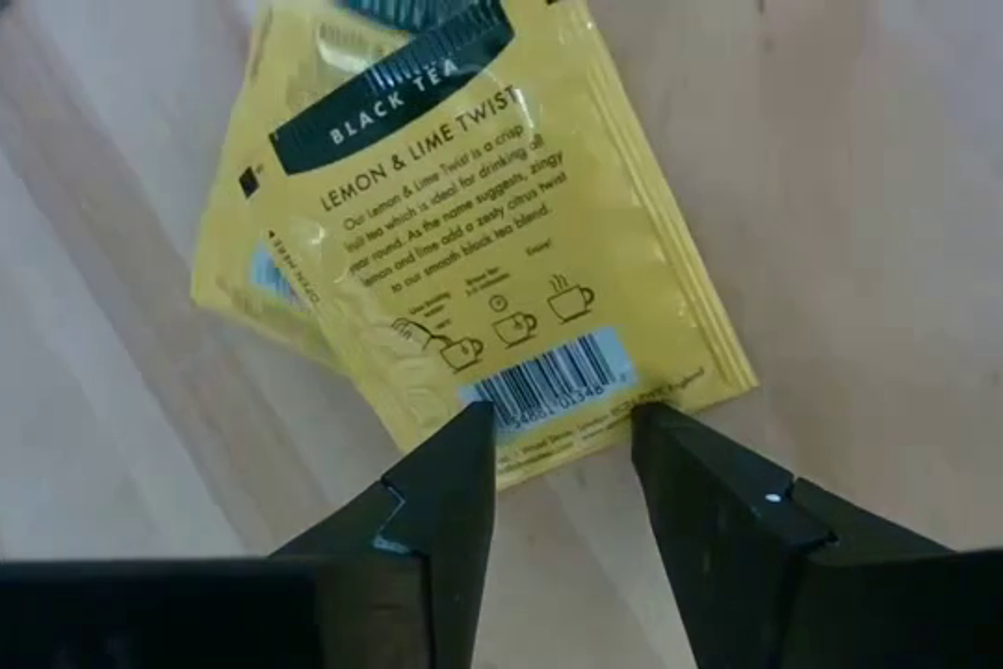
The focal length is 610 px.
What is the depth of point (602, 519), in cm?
10.8
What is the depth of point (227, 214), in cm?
10.8
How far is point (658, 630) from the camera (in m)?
0.108
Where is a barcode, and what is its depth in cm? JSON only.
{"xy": [556, 380], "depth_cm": 10.1}
